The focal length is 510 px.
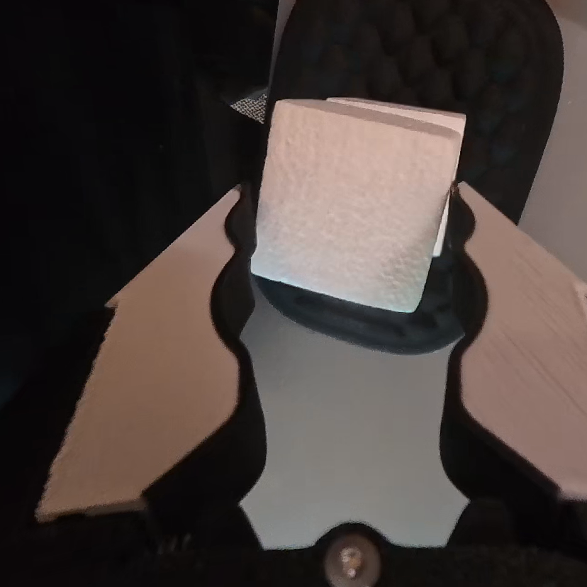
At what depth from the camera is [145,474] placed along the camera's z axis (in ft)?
0.23

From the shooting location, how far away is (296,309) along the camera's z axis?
0.872ft

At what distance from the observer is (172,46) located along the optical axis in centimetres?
22.5

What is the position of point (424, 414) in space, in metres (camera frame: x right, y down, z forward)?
(0.076, 0.066, 0.287)

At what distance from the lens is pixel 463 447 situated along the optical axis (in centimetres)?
7.3

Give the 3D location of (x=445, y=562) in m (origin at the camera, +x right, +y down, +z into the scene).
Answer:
(0.016, 0.027, 0.053)

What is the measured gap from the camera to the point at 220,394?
7.8 cm

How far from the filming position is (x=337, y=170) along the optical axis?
0.13 m

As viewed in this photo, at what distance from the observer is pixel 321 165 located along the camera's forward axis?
0.424 feet

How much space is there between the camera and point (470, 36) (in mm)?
191

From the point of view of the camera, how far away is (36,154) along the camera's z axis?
187 mm
